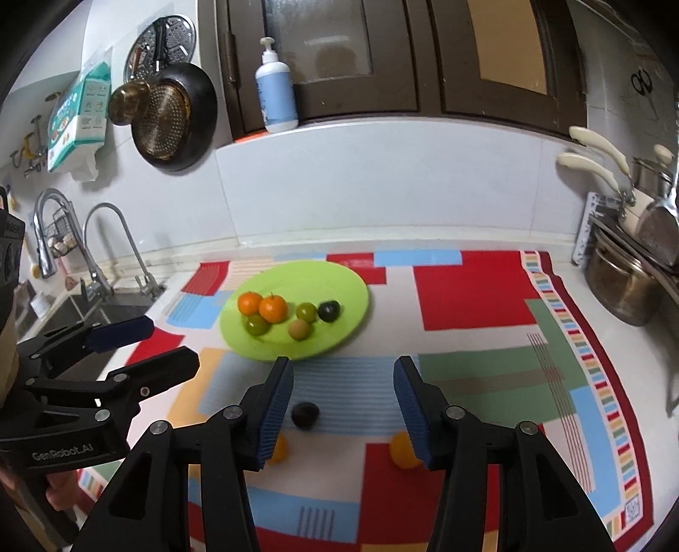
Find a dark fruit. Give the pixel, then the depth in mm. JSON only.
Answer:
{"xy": [304, 414], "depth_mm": 223}

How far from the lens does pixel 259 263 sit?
1.589ft

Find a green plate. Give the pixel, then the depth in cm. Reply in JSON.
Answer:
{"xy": [348, 285], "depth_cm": 39.3}

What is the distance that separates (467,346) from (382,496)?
0.198 meters

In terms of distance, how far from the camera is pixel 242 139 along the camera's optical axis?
1.296 feet

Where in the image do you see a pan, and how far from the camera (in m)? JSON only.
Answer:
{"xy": [174, 115], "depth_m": 0.300}

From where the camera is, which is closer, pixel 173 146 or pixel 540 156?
pixel 540 156

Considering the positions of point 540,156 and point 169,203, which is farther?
point 169,203

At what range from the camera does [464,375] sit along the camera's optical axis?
25.8 centimetres

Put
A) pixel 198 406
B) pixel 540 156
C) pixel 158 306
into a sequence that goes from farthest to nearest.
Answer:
pixel 158 306 > pixel 540 156 > pixel 198 406

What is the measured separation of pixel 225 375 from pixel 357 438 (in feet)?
0.588

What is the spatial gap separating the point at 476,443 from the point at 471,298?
336 mm

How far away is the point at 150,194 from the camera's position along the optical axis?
1.450 ft

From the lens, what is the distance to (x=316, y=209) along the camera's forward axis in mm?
443

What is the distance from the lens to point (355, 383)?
271 mm

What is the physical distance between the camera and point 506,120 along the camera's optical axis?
0.339 m

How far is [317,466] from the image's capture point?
198 mm

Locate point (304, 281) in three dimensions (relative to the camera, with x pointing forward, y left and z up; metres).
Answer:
(0.426, 0.065, 0.017)

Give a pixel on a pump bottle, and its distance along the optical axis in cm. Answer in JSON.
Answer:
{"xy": [276, 94], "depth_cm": 32.5}

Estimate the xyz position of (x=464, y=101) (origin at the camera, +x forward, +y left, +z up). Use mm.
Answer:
(337, -215, 340)

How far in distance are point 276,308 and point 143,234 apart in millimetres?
485
